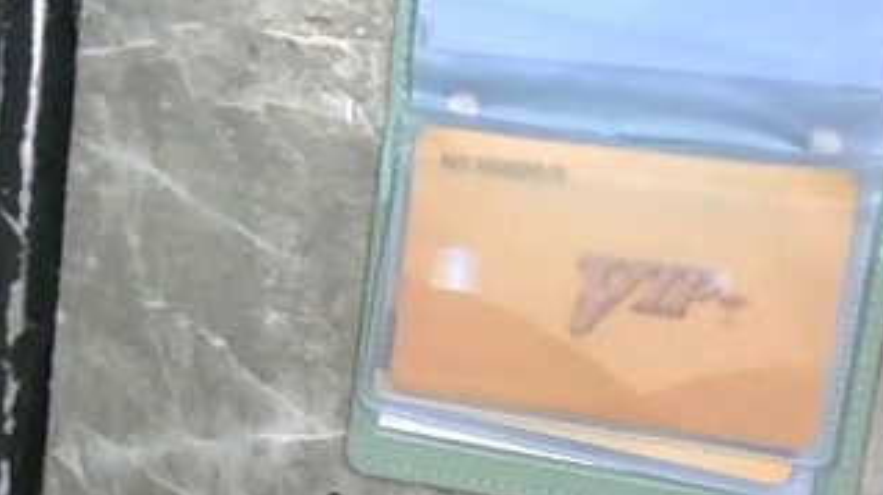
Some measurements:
- How long is the orange credit card @ x=624, y=277 physically? I need it in cm. Digits only.
= 8.6
- Is the orange credit card @ x=624, y=277's width bigger than 10 centimetres?
= no
